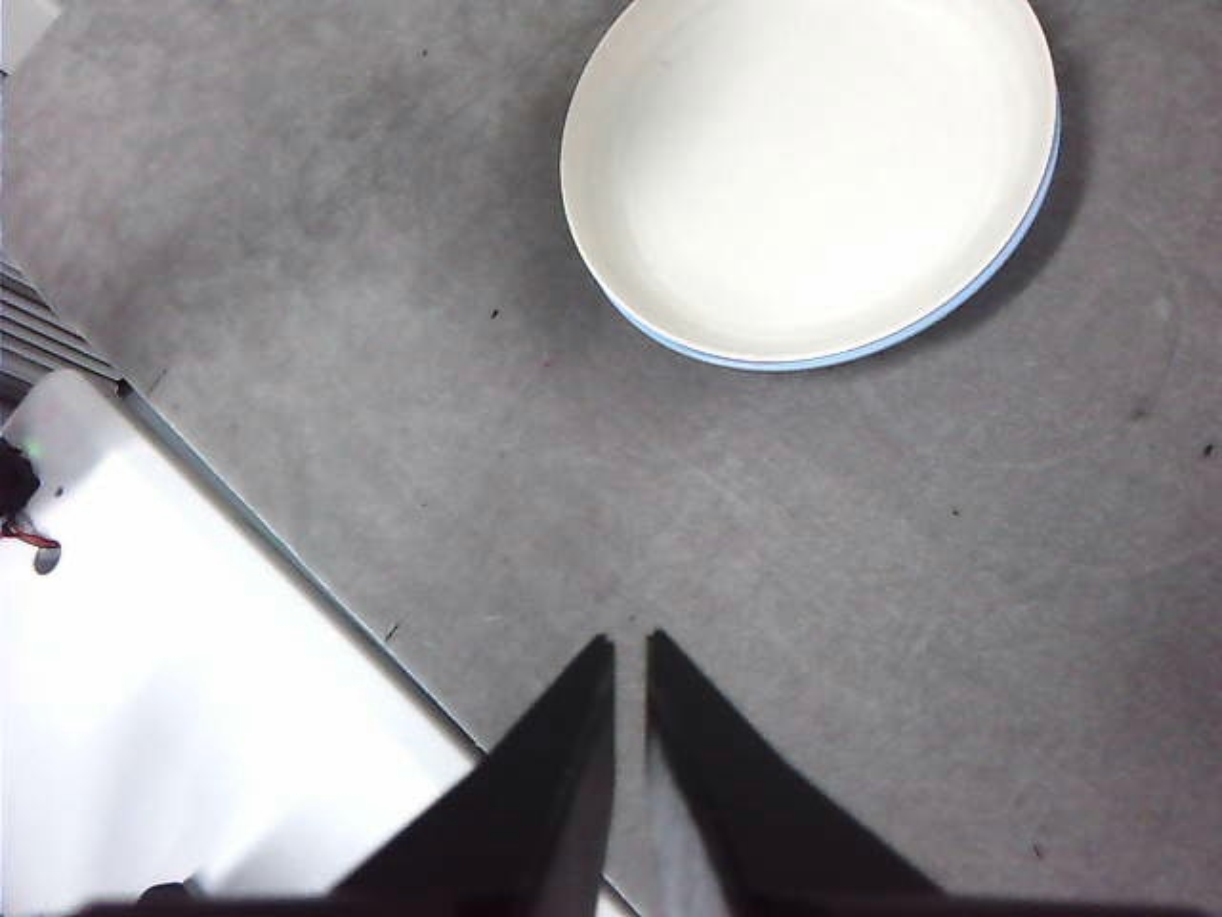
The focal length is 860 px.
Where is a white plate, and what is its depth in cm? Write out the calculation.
Position in the image: (812, 174)
Edge pixels: (562, 186), (1049, 186)
Size in pixels = 1049 − 562 = 487 px
Real size ≈ 19.8 cm
Distance = focal length × real size ÷ size in pixels = 860 × 19.8 ÷ 487 = 35.0 cm
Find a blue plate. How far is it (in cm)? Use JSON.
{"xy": [993, 268], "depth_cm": 31.6}
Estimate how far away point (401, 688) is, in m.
0.375
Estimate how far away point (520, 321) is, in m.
0.413
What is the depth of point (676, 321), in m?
0.364
